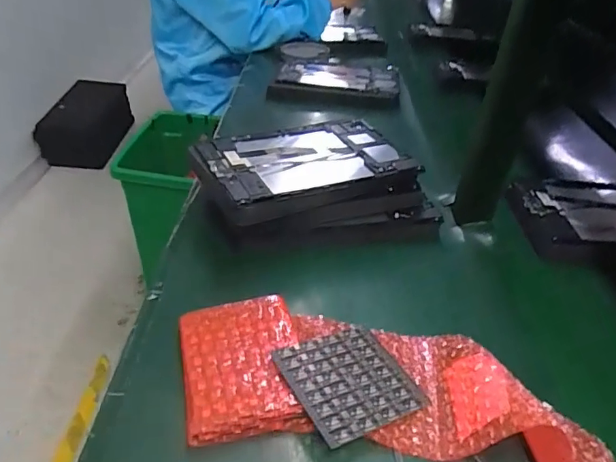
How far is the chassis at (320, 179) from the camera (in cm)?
60.0
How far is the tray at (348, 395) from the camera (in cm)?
41.1
